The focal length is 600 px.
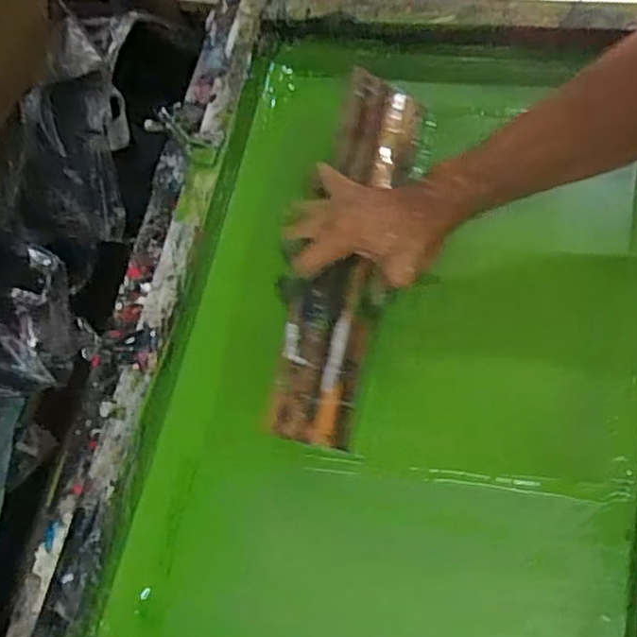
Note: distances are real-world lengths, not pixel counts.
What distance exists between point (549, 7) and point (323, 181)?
0.283 m

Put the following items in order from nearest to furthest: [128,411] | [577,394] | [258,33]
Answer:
[577,394] < [128,411] < [258,33]

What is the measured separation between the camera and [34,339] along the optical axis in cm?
65.8

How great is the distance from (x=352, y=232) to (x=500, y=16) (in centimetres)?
27.5

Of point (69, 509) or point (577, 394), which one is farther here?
point (69, 509)

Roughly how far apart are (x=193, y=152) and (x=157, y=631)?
1.358 feet

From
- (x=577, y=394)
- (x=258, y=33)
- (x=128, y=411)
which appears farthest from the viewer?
(x=258, y=33)

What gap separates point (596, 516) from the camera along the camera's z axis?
417 millimetres

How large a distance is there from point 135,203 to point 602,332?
1.988ft

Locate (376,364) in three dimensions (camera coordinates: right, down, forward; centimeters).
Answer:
(5.3, 4.0, 50.1)

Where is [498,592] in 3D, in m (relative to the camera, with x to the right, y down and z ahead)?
(0.141, 0.212, 0.433)

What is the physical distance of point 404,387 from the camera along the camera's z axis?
0.496m

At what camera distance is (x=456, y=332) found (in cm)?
51.3

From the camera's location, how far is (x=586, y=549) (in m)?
0.415

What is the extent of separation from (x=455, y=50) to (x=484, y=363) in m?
0.315

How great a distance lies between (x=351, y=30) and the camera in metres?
0.621

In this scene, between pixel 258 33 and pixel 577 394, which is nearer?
pixel 577 394

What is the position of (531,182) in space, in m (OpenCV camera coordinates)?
(0.162, -0.100, 0.436)

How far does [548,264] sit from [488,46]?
0.726ft

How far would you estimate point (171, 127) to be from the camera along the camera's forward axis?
0.583m

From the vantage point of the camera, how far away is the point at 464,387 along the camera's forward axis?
0.489 metres

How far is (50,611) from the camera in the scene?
47.3 centimetres
